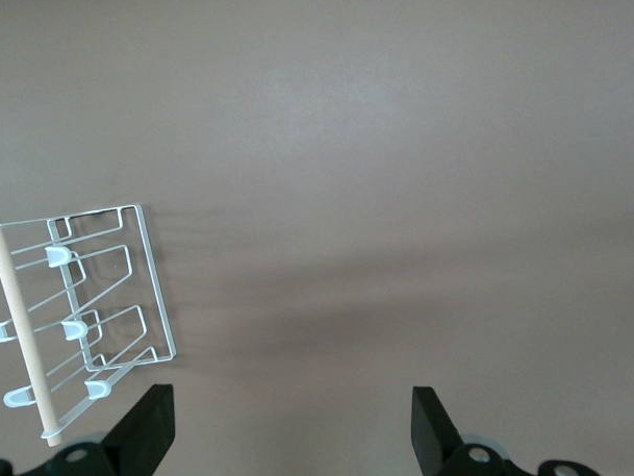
Q: I'd like the distance from the camera to point (182,6). Use a full sentence.
A: The camera is separated from point (182,6) by 506 millimeters.
Q: Tell me how far into the scene point (512,450) sits, measured from the camera. Use a full sentence.
A: From the lens, point (512,450) is about 580 millimeters away.
Q: How distant is point (255,115) from point (439,265)? Use a full sentence.
A: As the crow flies, point (439,265) to point (255,115) is 314 millimeters.
Q: Depth of point (484,405) from the viewer? Use a full sentence.
A: From the viewpoint of this photo, point (484,405) is 571 millimeters away.
Q: What distance is point (439,265) from the camera at? Use a full sentence.
A: The estimated depth of point (439,265) from the camera is 541 millimeters.
Q: Please tell me the depth of point (71,31) as seen from the camera. Use a full sentence.
A: Point (71,31) is at a depth of 519 millimeters.
Q: Would you say point (255,115) lies more than 300 millimeters from where the camera is? Write 1 for yes and 0 for no.
A: 1
Q: Where along the depth axis is point (233,303), counting from the camera? Use a full sentence.
A: The camera is separated from point (233,303) by 568 millimeters.
